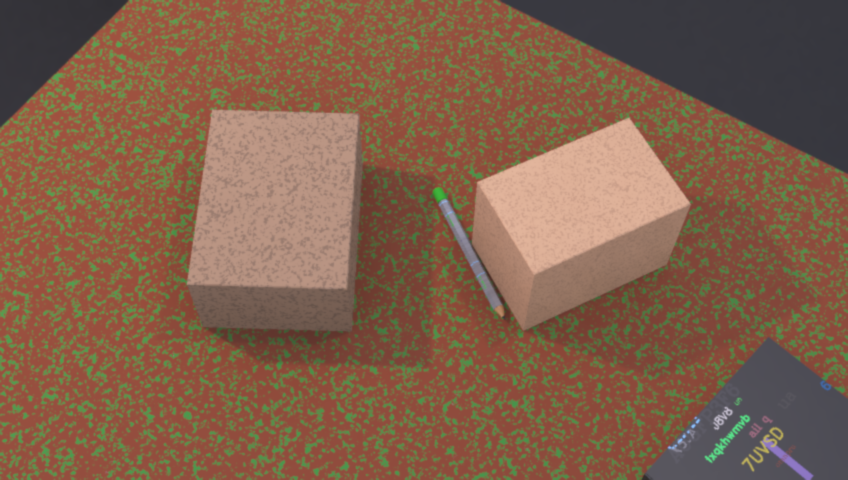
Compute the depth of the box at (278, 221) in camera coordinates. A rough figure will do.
87 centimetres
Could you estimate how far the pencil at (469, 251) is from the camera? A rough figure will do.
93 centimetres
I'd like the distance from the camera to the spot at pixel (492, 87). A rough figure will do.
102 centimetres
